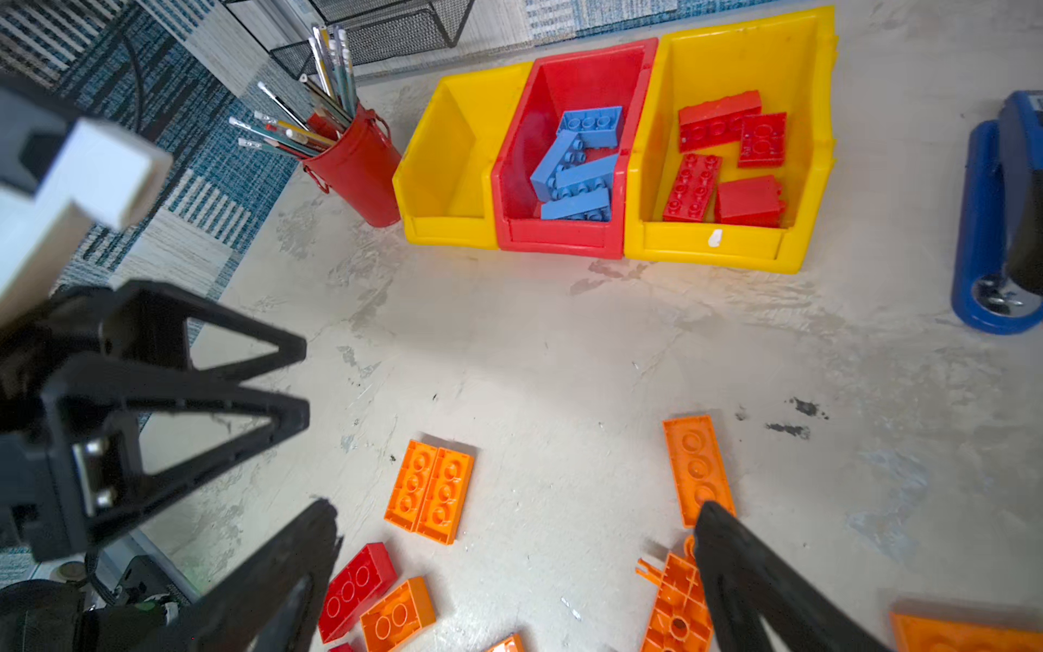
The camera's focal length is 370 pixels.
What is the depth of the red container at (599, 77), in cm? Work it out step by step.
True size ≈ 18.3 cm
Edges: (550, 252), (584, 52)
Size in pixels = √((584 - 550)² + (252 - 52)²) = 203 px
Distance = focal length · true size / size in pixels = 370 · 18.3 / 203 = 33.4 cm
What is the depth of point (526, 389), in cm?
32.4
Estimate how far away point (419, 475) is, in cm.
32.1
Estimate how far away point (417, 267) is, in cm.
43.6
